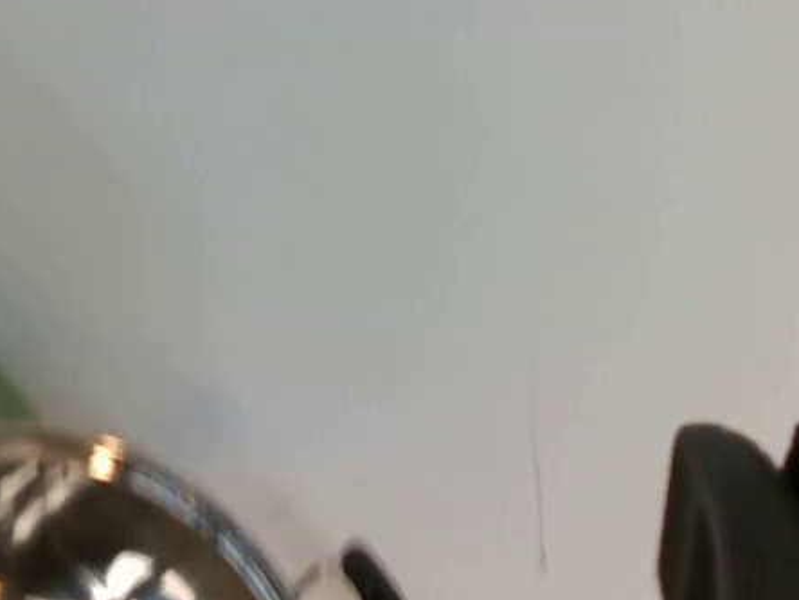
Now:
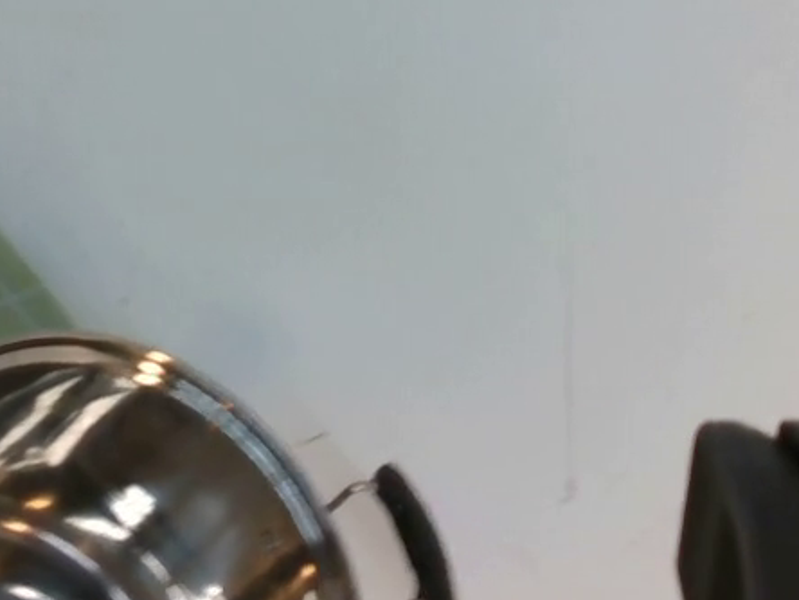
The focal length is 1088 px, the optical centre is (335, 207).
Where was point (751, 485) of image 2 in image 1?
on the gripper
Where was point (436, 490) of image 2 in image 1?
[404, 560]
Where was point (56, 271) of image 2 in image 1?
[3, 342]
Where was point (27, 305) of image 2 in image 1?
out of view
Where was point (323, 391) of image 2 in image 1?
[285, 461]
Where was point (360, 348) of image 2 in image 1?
[322, 416]
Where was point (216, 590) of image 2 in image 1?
out of view
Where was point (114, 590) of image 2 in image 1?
out of view
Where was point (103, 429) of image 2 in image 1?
[58, 523]
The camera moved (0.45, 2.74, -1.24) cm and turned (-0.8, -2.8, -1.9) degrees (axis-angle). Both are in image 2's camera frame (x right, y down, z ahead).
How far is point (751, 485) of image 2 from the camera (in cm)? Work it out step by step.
Same point in image 1: it moves with the camera, so can't triangulate
Estimated depth ≈ 9.9 cm
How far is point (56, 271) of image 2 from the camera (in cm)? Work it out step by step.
Same point in image 1: (3, 342)
Lens distortion: small
With the camera's turn undone = (3, 342) rotated by (0.8, 2.8, 1.9) degrees = (57, 315)
Disparity in y = 315 - 271 = 44 px
Pixels from centre = 315 - 207 = 108 px
Depth = (focal length × move down - pixels from centre × move ahead) / disparity = (1088 × 2.74 - 108 × (-1.24)) / 44 = (2981.12 - (-133.92)) / 44 = 3115.04 / 44 = 70.8 cm
